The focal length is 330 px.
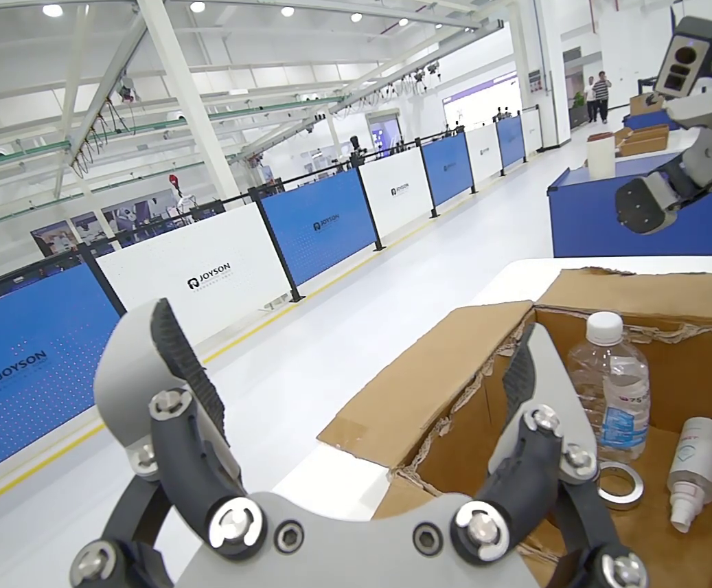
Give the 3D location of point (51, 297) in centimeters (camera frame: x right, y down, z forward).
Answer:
(-206.7, 2.0, 213.4)

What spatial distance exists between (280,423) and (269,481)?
0.353m

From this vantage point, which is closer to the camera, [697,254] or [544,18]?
[697,254]

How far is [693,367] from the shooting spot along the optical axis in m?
0.341

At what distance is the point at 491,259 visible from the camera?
112.14 inches

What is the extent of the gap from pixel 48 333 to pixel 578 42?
1549.6 centimetres

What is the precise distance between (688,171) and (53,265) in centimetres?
307.4

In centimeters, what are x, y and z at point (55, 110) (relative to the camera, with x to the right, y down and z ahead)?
(-541.5, -333.1, 566.9)

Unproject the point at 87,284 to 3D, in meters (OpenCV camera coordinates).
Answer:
(-1.915, -0.070, 2.275)

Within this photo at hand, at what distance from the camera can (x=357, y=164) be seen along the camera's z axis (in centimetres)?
364.6

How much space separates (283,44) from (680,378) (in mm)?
9422

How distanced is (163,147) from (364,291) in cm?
719.9

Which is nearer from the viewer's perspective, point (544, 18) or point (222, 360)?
point (222, 360)

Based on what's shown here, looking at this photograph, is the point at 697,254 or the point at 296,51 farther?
the point at 296,51

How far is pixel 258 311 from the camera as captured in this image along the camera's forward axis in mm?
3388

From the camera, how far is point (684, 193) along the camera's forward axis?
0.968ft

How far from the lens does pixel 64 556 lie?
49.17 inches

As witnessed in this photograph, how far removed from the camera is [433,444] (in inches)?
12.07

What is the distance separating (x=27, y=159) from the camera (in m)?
5.934

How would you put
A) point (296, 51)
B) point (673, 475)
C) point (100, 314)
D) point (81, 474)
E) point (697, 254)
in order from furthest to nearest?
point (296, 51), point (100, 314), point (81, 474), point (697, 254), point (673, 475)

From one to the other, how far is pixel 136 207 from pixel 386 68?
22.640ft

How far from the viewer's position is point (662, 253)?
100.5cm

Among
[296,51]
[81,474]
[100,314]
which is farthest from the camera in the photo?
[296,51]
